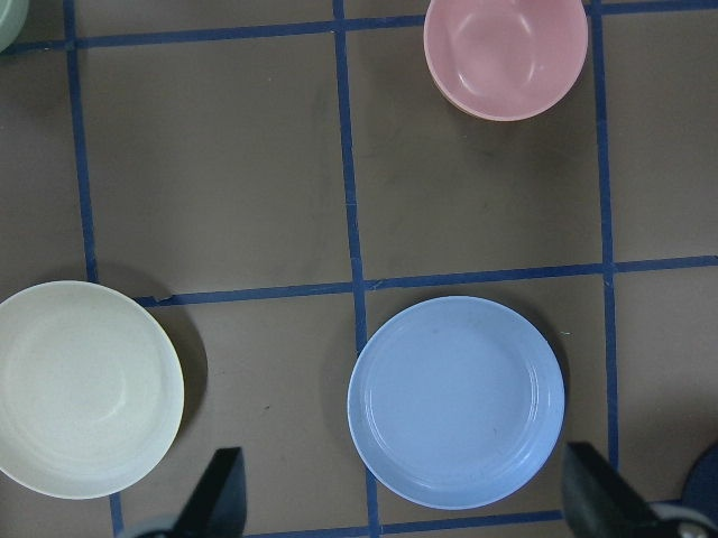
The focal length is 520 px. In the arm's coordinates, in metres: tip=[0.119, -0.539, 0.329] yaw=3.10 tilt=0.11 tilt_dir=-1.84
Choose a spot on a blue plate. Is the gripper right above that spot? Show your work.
Blue plate: at (457, 400)
Where the gripper would land: (367, 328)
Gap right in the picture ≈ 0.084 m
Gap up in the picture ≈ -0.072 m
Picture right, in the arm's axes = (cos(yaw), sin(yaw)) = (cos(3.10), sin(3.10)) = (-0.999, 0.042)
Picture up, in the arm's axes = (-sin(yaw), cos(yaw)) = (-0.042, -0.999)
Move = gap right × picture right + gap up × picture up = 0.084 × (-0.999, 0.042) + (-0.072) × (-0.042, -0.999) = (-0.081, 0.075) m
Target = tip + move = (0.119, -0.539) + (-0.081, 0.075) = (0.038, -0.464) m
Length of the move = √((-0.081)² + 0.075²) = 0.110 m
Lined up (within 0.02 m)? 0.110 ≥ 0.02, so no
